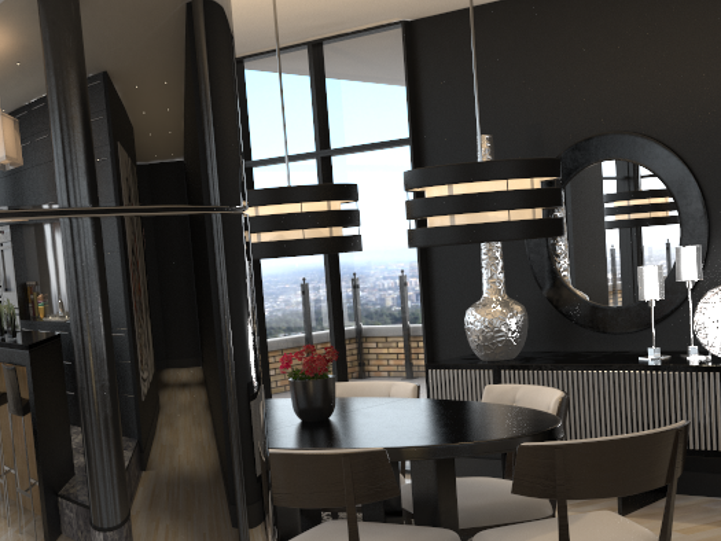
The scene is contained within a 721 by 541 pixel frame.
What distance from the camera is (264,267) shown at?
8.22 metres

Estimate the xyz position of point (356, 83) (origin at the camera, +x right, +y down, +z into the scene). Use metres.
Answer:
(-0.03, -1.15, 7.63)

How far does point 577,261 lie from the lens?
6.71 meters

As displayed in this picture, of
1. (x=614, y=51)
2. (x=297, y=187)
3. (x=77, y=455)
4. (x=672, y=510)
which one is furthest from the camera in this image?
(x=614, y=51)

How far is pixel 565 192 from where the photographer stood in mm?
6735

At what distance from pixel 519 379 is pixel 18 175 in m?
5.46

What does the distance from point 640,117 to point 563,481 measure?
10.7 ft

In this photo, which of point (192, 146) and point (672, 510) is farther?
point (672, 510)

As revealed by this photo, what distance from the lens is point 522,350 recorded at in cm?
698

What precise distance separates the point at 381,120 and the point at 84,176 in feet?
21.4

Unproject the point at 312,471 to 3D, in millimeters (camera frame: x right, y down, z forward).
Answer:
(-153, 639, 3813)

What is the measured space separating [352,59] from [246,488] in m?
6.57

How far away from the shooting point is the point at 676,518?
5.87 m

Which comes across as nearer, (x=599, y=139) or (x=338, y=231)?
(x=338, y=231)

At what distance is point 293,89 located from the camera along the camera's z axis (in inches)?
313

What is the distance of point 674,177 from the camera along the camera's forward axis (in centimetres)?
632

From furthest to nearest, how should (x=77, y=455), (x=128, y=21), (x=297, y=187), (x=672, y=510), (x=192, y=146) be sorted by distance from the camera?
(x=297, y=187), (x=672, y=510), (x=192, y=146), (x=128, y=21), (x=77, y=455)

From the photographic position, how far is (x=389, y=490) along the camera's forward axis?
3814mm

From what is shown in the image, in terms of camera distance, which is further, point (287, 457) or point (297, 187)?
point (297, 187)

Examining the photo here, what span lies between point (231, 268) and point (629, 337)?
218 inches

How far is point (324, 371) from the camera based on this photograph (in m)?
4.67

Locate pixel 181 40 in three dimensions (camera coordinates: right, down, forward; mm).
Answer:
(-170, -217, 1177)

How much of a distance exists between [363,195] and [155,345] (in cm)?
656
